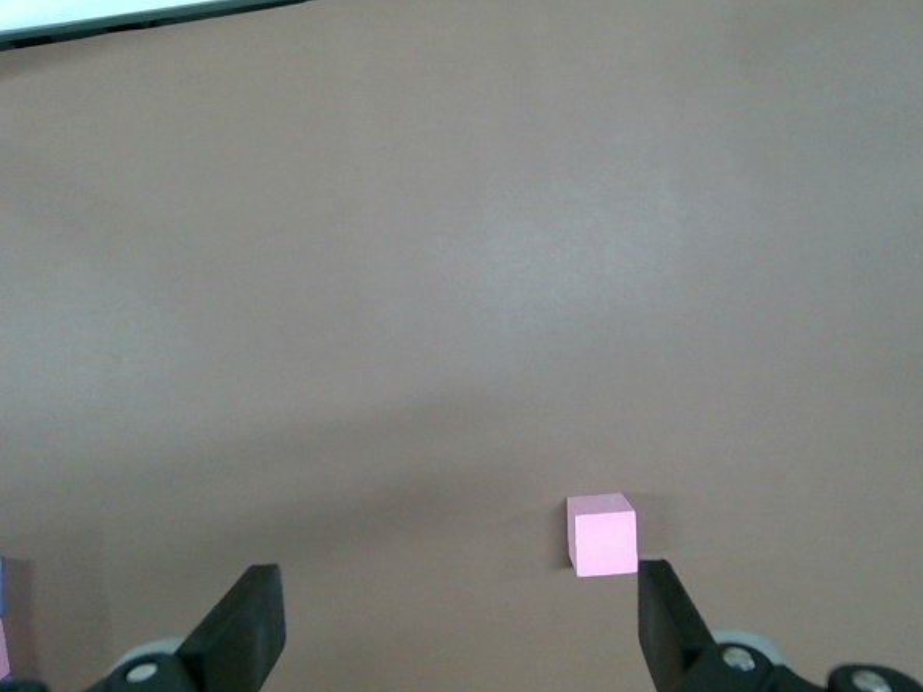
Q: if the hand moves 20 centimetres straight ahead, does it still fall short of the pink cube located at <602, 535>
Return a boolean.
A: true
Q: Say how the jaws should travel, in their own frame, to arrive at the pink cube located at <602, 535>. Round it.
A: right by 11 centimetres; down by 17 centimetres; forward by 40 centimetres
